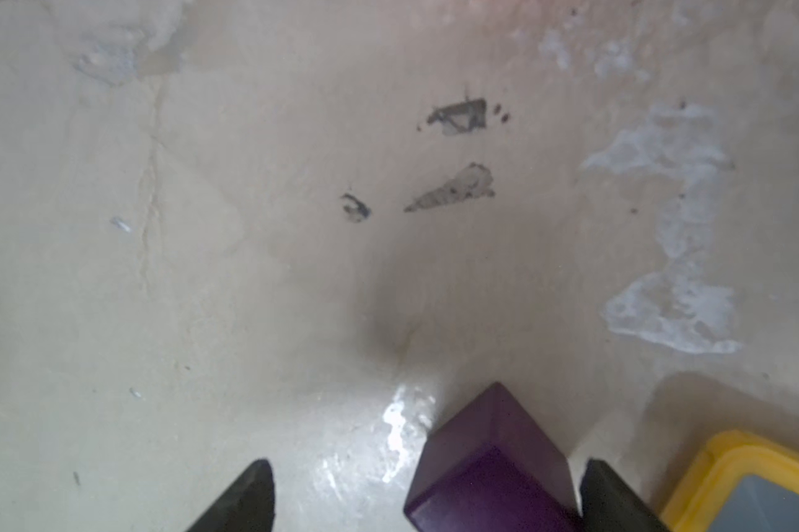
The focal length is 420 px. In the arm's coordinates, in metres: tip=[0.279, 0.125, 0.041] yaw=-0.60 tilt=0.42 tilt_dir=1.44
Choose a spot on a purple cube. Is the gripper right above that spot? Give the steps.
Purple cube: at (492, 490)
Spot straight below the gripper: (431, 494)
Gap right in the picture ~ 0.013 m
Gap up in the picture ~ 0.002 m
Picture right, in the arm's axes = (cos(yaw), sin(yaw)) = (cos(-0.60), sin(-0.60)) = (0.825, -0.565)
Picture up, in the arm's axes = (-sin(yaw), cos(yaw)) = (0.565, 0.825)
Move = gap right * picture right + gap up * picture up = 0.013 * (0.825, -0.565) + 0.002 * (0.565, 0.825) = (0.012, -0.006) m
Target = tip + move = (0.279, 0.125) + (0.012, -0.006) = (0.291, 0.119) m
Distance to move = sqrt(0.012**2 + (-0.006)**2) = 0.013 m
Lined up (within 0.02 m)? 0.013 < 0.02, so yes
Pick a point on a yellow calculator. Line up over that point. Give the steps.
Yellow calculator: at (696, 467)
Spot straight below the gripper: (431, 494)
Gap right in the picture ~ 0.062 m
Gap up in the picture ~ 0.002 m
Picture right, in the arm's axes = (cos(yaw), sin(yaw)) = (cos(-0.60), sin(-0.60)) = (0.825, -0.565)
Picture up, in the arm's axes = (-sin(yaw), cos(yaw)) = (0.565, 0.825)
Move = gap right * picture right + gap up * picture up = 0.062 * (0.825, -0.565) + 0.002 * (0.565, 0.825) = (0.052, -0.033) m
Target = tip + move = (0.279, 0.125) + (0.052, -0.033) = (0.331, 0.092) m
Distance to move = sqrt(0.052**2 + (-0.033)**2) = 0.062 m
Lined up already (within 0.02 m)? 0.062 >= 0.02, so no
